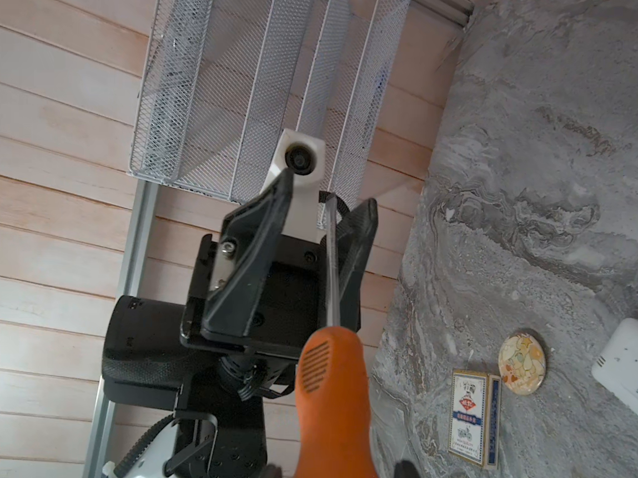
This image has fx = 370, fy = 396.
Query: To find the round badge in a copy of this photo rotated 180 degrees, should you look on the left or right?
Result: left
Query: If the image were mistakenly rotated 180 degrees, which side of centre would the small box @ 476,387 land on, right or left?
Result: left
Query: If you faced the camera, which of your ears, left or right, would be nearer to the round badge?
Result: left
